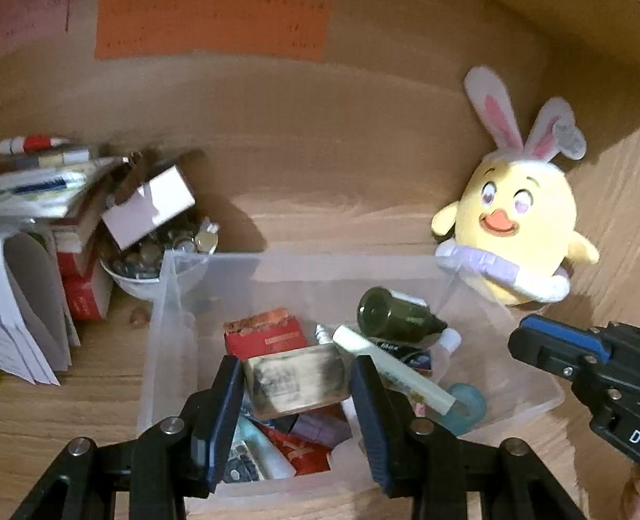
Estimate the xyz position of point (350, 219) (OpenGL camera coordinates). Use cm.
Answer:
(3.6, 4.8, -38.0)

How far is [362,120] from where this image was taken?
311 millimetres

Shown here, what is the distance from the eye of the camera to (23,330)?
0.136 m

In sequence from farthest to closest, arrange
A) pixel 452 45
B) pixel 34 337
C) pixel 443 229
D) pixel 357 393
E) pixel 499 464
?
pixel 443 229
pixel 452 45
pixel 34 337
pixel 357 393
pixel 499 464

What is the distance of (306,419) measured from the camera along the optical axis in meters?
0.175

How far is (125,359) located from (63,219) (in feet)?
0.392

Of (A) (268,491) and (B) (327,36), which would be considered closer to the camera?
(A) (268,491)

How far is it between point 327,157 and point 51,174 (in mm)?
255

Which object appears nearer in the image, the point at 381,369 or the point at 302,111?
the point at 381,369

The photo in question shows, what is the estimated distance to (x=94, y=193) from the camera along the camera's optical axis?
199 mm

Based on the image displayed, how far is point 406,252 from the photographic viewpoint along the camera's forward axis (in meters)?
0.430

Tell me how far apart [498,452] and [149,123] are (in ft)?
1.057

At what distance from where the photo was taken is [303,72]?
26.6cm

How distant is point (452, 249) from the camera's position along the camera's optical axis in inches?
13.65

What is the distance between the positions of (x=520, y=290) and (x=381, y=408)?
267 millimetres

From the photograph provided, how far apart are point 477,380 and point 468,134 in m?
0.287

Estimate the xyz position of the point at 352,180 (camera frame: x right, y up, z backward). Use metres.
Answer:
(0.036, 0.088, -0.351)

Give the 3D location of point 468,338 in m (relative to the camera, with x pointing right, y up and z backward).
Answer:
(0.138, -0.070, -0.272)

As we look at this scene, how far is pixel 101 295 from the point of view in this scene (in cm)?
22.4

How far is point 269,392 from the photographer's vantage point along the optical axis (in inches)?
4.37

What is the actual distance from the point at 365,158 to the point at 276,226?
0.405ft

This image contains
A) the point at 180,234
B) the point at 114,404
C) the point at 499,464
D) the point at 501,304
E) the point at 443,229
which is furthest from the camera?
the point at 443,229
